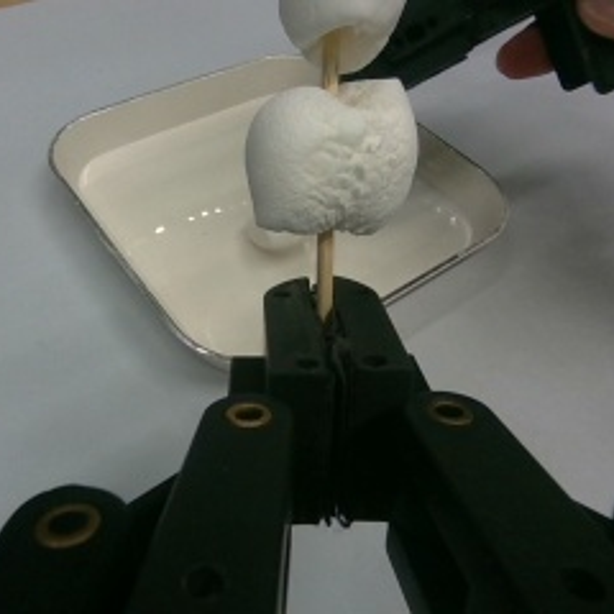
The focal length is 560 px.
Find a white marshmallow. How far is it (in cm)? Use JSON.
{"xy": [333, 144], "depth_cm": 9.9}
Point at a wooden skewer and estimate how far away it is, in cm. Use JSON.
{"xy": [328, 285], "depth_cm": 10.1}
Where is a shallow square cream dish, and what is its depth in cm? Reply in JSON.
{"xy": [149, 157], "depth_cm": 25.6}
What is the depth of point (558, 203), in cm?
25.4
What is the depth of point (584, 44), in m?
0.17
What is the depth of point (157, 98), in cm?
25.9
